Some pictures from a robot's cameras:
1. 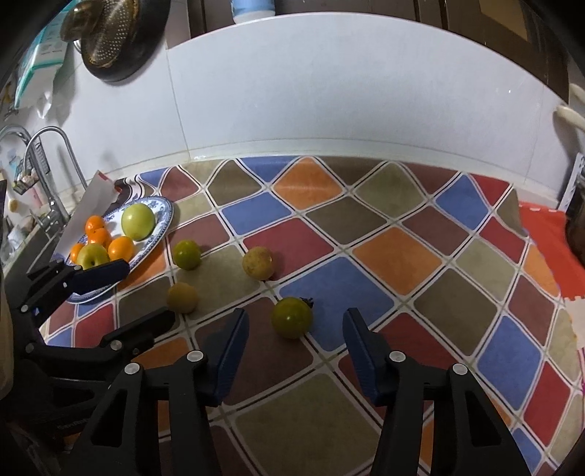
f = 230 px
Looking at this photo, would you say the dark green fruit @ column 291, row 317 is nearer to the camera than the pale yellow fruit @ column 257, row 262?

yes

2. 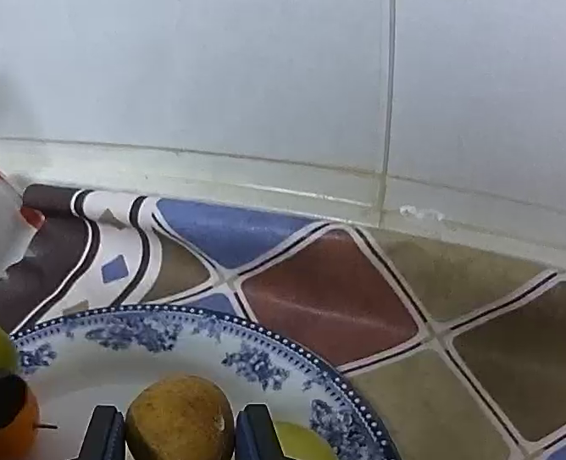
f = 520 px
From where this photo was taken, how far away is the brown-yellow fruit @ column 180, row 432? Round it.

0.11 meters

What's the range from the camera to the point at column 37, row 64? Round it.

0.26 meters

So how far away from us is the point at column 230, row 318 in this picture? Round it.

0.23 meters

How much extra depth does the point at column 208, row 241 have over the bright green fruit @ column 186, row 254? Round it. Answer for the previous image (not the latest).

0.04 meters

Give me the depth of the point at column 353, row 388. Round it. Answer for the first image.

0.12 meters

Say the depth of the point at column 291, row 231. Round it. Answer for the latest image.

0.24 meters

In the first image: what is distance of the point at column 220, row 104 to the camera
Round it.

0.26 meters

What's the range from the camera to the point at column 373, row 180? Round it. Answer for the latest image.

0.25 meters

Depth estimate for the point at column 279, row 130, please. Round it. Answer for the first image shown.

0.28 meters

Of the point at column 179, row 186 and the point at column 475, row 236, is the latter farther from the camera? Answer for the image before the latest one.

no

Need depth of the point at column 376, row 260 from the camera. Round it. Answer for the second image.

0.23 meters

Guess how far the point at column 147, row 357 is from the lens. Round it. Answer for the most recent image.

0.22 meters

